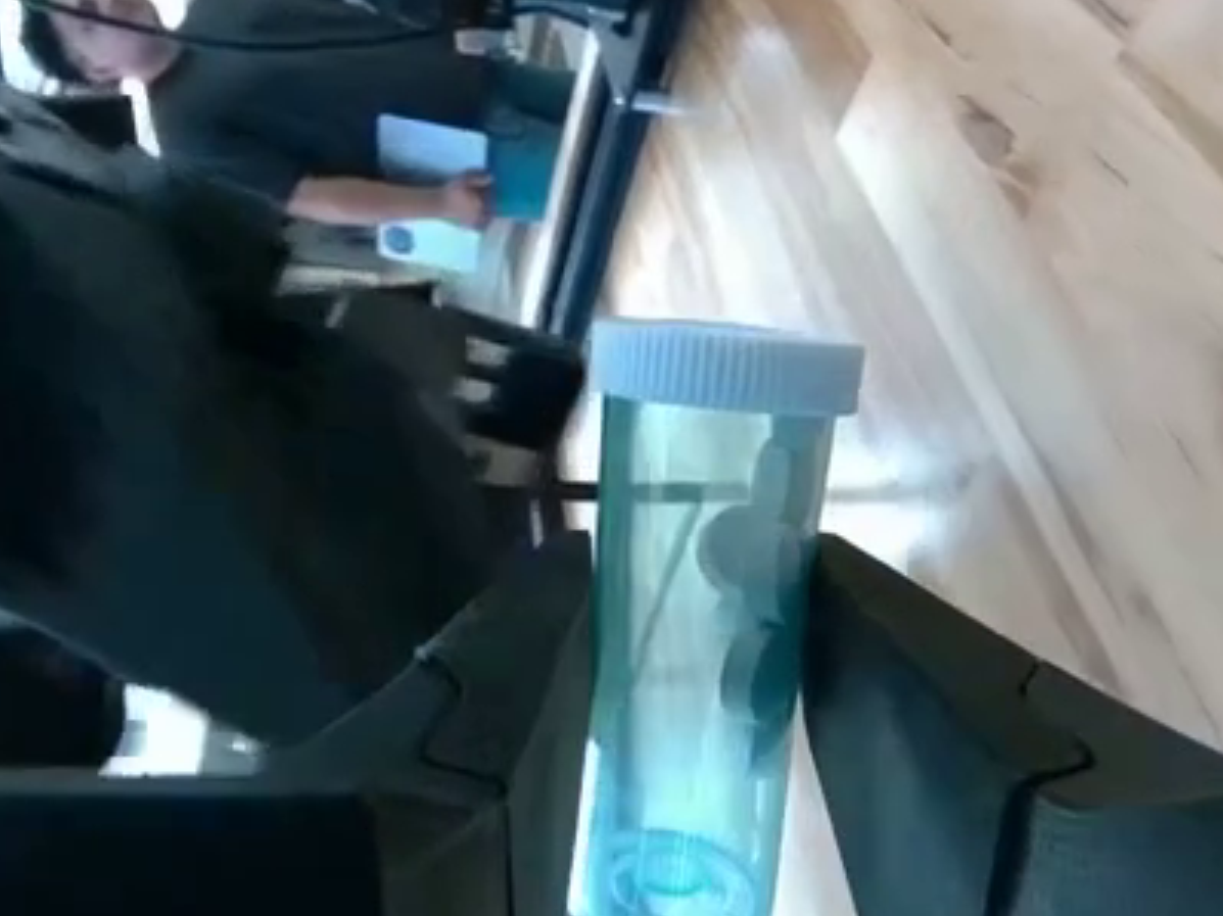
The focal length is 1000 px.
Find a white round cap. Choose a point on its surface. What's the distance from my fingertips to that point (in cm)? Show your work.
Where the fingertips would meet: at (711, 583), depth ≈ 11.0 cm
White round cap: at (731, 369), depth ≈ 8.7 cm
Forward = object depth - fingertip depth = 8.7 - 11.0 = -2.3 cm
Right of the fingertips ≈ 0.0 cm
Down from the fingertips ≈ -2.3 cm
Total distance = sqrt(forward^2 + right^2 + down^2) = sqrt((-2.3)^2 + 0.0^2 + (-2.3)^2) = 3.3 cm
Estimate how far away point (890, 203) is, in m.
0.32
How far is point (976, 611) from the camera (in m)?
0.27
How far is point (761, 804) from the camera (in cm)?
9.7
